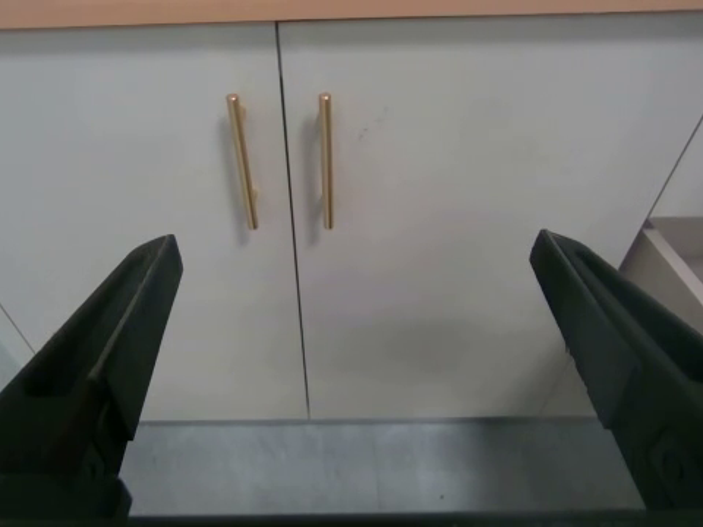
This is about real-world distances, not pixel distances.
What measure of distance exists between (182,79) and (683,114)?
1.523 feet

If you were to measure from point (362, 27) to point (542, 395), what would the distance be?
673mm

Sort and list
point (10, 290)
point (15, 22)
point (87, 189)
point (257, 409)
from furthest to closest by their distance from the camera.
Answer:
point (257, 409), point (10, 290), point (87, 189), point (15, 22)

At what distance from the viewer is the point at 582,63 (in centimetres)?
42.1

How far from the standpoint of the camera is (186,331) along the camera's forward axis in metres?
0.64

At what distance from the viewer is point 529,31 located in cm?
39.5

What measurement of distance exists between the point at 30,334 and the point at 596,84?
0.74 metres

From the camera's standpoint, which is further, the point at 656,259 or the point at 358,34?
the point at 656,259

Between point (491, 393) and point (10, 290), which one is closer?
point (10, 290)

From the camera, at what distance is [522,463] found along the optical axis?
88.7cm

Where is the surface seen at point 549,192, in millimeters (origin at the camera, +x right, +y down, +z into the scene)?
(210, -75, 517)

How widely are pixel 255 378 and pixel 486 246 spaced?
0.40m

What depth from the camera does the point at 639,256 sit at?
23.99 inches

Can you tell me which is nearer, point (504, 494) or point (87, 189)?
point (87, 189)

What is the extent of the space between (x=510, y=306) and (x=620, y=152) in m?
0.23

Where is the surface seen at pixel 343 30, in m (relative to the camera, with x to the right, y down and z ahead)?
(-0.007, -0.188, 0.382)

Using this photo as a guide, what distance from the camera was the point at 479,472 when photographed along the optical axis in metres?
0.87

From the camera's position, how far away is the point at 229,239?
528 millimetres

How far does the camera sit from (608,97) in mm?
445

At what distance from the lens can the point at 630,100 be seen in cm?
45.0

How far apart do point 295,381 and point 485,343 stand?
29.1cm

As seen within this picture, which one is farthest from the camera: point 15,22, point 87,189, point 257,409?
point 257,409

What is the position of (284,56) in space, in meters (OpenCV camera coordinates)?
(-0.057, -0.173, 0.394)
